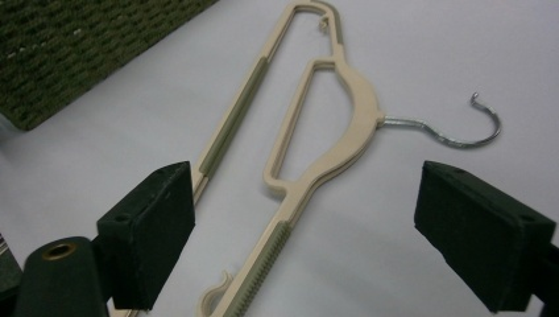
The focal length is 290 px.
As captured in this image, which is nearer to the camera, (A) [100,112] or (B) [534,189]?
(B) [534,189]

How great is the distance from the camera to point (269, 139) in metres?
0.24

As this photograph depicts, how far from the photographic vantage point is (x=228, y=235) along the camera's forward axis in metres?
0.19

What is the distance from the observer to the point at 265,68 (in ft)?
0.98

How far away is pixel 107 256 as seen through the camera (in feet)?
0.21

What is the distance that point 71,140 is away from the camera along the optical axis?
0.30 meters

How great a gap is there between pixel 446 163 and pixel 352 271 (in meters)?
0.10

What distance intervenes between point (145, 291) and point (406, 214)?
0.15m

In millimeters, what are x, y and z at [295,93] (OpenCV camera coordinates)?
(15, -59, 260)

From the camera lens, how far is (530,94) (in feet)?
0.69

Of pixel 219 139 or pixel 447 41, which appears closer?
pixel 219 139

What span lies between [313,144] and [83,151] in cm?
22.8

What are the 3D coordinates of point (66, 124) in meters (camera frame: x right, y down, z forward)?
(-0.239, -0.038, 0.320)

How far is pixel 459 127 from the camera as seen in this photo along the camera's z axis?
0.21 meters

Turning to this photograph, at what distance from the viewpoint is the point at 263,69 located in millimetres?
296

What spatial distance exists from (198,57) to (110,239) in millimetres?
330

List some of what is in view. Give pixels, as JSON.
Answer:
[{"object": "hanger", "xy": [356, 105]}]
